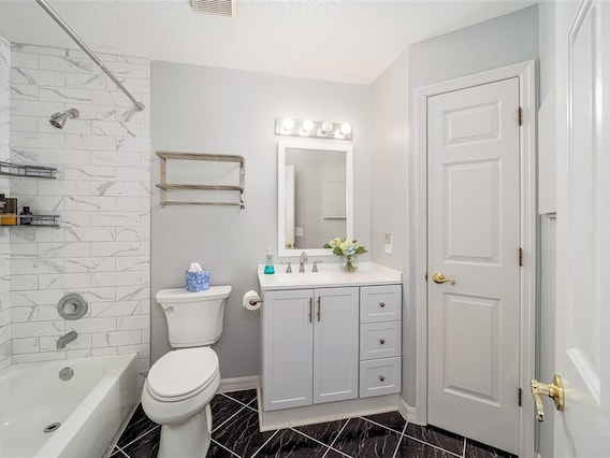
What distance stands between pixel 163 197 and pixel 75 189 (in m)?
0.55

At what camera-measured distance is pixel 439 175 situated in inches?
67.6

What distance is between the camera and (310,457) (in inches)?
60.9

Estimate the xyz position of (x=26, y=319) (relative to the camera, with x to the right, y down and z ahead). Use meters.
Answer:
(-1.87, 0.61, 1.88)

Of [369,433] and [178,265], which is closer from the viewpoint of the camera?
[369,433]

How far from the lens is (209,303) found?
1.93 m

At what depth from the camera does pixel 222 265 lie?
2.15 meters

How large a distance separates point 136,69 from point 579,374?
8.90 ft

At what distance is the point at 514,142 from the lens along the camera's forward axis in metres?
1.51

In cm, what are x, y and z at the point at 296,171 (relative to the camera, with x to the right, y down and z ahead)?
(-7, -48, 228)

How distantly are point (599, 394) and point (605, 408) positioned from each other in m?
0.03

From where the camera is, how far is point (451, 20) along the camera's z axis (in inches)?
64.4

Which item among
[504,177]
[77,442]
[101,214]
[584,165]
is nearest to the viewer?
[584,165]

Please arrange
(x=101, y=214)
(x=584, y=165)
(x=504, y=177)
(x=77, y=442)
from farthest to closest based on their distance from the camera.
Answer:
(x=101, y=214) → (x=504, y=177) → (x=77, y=442) → (x=584, y=165)

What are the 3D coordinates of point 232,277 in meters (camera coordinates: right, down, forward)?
(-0.57, 0.38, 2.17)

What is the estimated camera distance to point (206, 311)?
193 centimetres

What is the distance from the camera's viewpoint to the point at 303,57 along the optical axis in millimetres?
2016

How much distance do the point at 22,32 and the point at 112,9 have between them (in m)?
0.72

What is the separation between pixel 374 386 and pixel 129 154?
2363 millimetres

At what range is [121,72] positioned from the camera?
2009 mm

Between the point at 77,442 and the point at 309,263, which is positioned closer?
the point at 77,442

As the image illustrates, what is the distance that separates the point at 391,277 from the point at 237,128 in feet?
5.36

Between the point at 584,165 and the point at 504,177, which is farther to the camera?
the point at 504,177
